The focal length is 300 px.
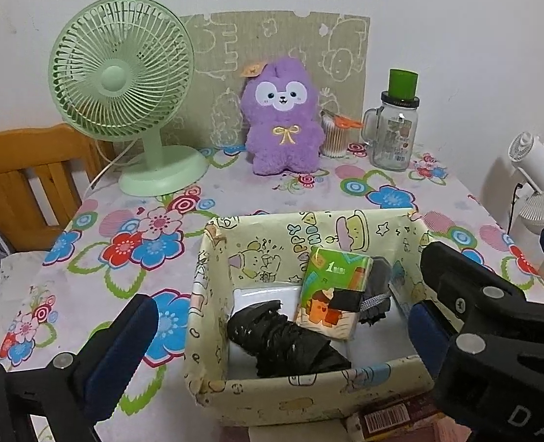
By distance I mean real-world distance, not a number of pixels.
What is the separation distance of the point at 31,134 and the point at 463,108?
104.6 centimetres

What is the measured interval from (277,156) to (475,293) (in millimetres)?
447

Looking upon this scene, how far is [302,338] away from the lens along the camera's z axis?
0.226m

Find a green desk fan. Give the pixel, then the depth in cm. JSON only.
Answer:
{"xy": [127, 89], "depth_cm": 33.3}

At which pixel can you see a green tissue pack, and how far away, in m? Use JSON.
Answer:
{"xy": [335, 292], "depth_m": 0.237}

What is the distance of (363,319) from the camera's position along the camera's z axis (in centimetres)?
26.6

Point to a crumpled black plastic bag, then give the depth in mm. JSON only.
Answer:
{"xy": [285, 342], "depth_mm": 224}

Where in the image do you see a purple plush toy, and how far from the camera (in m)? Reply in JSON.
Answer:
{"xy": [282, 123], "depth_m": 0.487}

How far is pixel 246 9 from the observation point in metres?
0.465

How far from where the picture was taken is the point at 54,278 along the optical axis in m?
0.323

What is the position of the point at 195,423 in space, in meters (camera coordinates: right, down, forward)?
(-0.064, 0.167, 0.203)

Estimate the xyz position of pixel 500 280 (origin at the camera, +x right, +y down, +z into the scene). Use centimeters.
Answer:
(7.1, 1.9, 7.3)

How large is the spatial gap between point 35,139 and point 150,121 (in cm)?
40.7

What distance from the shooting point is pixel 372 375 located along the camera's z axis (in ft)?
0.471

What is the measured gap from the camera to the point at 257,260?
0.281m

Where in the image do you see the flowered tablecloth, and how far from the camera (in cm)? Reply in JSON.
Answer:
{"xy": [160, 226], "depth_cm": 41.3}

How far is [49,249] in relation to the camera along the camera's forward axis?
2.220ft

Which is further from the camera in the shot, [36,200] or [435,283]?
[36,200]

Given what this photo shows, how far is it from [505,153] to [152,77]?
915 mm

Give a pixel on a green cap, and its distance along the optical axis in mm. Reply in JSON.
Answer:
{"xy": [403, 85], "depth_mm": 444}

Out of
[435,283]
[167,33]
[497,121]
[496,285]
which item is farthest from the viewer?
[497,121]

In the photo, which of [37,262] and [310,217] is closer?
[310,217]

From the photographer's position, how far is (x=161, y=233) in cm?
40.1
